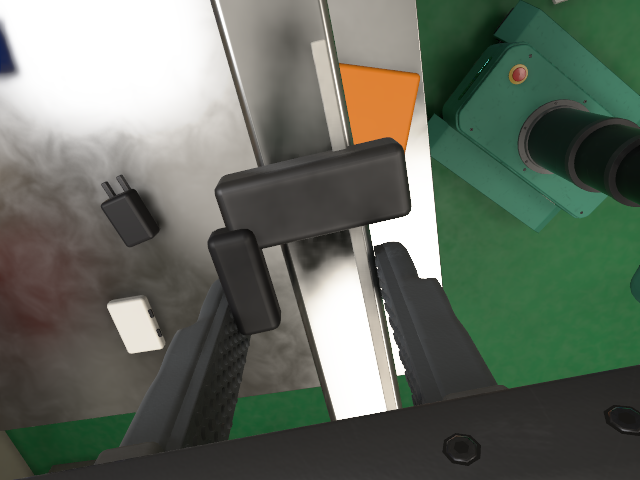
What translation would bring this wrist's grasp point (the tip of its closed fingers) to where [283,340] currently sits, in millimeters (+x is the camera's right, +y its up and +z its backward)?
(-55, -144, -517)

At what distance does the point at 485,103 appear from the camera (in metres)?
1.100

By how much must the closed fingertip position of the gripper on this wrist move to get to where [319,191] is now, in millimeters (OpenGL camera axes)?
(3, 29, 36)

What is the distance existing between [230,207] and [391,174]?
4.5 cm

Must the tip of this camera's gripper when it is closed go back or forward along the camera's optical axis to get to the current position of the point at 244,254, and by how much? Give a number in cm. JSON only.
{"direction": "back", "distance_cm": 3.3}

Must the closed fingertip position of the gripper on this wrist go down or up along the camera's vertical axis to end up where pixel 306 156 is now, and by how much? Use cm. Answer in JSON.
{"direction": "up", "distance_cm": 4.0}

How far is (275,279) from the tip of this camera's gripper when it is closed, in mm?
479

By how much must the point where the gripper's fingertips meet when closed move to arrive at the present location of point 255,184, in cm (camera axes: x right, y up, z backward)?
(-1.5, 3.1, 3.7)

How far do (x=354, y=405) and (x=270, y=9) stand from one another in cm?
14.0

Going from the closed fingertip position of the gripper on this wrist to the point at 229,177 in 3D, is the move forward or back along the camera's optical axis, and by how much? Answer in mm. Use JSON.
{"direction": "back", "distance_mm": 32}

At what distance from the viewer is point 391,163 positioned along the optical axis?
11.4 cm

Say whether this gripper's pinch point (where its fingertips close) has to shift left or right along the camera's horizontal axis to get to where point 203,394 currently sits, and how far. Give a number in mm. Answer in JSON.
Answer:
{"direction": "left", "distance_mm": 24}

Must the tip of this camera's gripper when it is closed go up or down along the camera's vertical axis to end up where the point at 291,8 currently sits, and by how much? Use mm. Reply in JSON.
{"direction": "up", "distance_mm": 76}

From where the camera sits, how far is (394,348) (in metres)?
0.671

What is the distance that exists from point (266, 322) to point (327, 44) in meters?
0.081

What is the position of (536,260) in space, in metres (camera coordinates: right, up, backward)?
(0.792, -0.075, -1.541)

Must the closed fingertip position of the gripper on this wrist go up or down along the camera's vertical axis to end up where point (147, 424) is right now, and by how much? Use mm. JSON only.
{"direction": "down", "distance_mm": 23}

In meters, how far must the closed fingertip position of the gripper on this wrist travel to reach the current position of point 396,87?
0.414

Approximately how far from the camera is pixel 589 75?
116.7 cm

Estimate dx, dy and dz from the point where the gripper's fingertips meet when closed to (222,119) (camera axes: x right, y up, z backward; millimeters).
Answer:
(-121, 168, -382)
